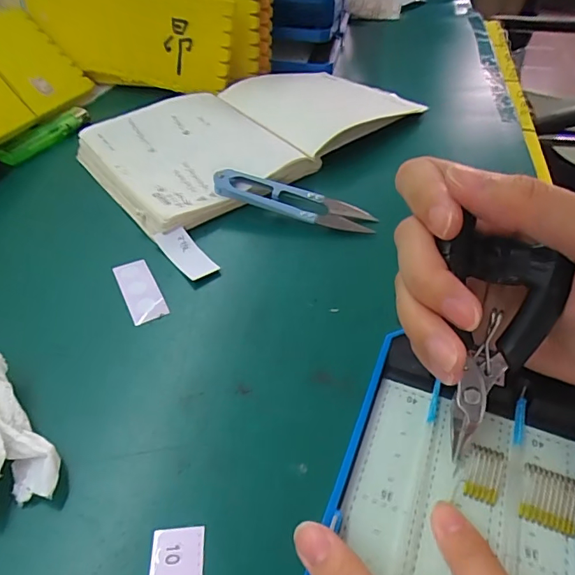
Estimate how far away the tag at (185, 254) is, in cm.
26.9
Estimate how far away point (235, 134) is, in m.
0.34
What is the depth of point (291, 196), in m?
0.29
